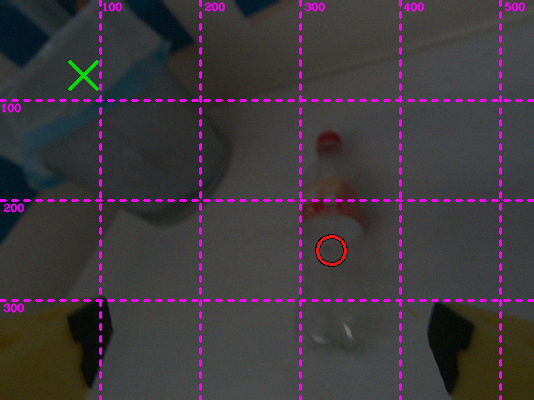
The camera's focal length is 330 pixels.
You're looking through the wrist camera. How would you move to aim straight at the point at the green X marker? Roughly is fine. Left: 20 cm; up: 3 cm
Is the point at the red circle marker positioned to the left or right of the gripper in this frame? Right
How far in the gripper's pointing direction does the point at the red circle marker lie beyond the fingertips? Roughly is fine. Roughly 21 cm
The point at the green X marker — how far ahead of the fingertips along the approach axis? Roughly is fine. Roughly 31 cm
